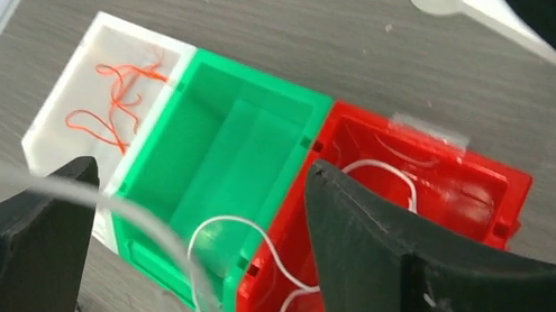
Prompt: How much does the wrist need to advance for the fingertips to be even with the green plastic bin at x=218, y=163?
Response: 0.157 metres.

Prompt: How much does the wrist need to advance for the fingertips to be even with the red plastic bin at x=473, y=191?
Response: 0.076 metres.

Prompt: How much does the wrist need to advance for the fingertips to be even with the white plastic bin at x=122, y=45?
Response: 0.258 metres.

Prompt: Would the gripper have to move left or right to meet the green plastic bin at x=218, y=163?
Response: Right.

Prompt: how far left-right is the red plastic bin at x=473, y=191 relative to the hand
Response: Right: 0.173 metres.

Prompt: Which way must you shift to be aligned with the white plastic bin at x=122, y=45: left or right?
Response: Left.

